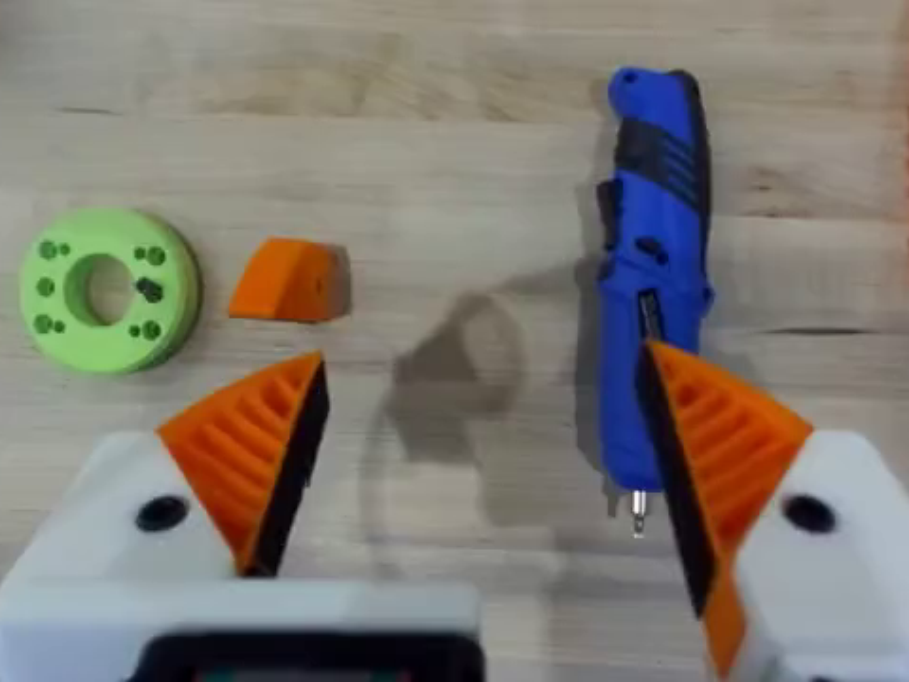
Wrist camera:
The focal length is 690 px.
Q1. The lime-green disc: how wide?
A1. ~91mm

